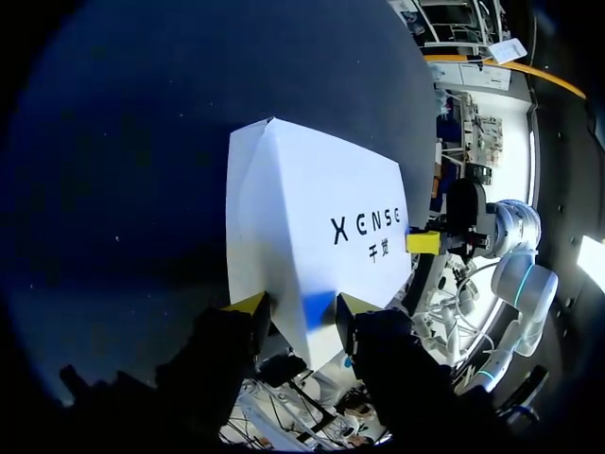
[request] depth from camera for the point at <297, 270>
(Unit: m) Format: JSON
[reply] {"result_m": 0.089}
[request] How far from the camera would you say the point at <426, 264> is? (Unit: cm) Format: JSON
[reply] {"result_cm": 109.8}
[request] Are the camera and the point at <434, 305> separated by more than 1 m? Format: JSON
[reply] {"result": true}
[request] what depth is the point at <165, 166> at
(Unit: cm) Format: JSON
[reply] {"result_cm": 9.7}
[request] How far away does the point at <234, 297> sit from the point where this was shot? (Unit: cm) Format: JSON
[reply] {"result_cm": 13.5}
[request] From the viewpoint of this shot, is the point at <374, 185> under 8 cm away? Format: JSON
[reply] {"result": false}
